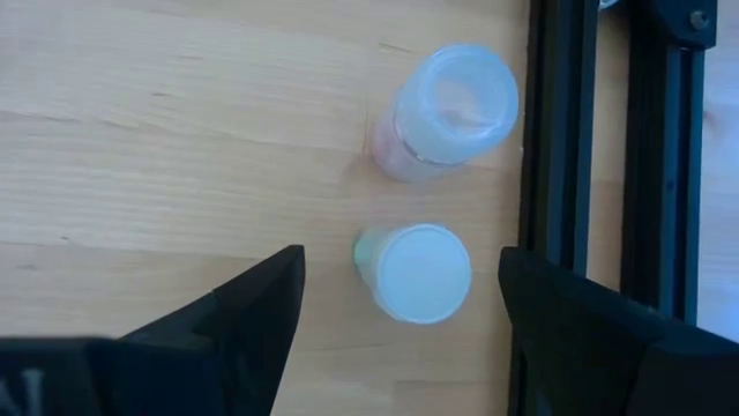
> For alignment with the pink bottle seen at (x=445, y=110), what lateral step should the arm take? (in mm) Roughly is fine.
Right by 10 millimetres
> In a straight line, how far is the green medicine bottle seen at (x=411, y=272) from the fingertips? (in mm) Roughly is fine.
~15 millimetres
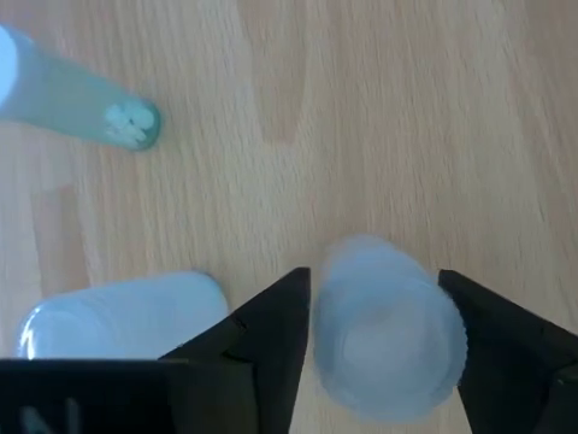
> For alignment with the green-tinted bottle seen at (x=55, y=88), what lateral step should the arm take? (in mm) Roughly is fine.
Left by 96 millimetres
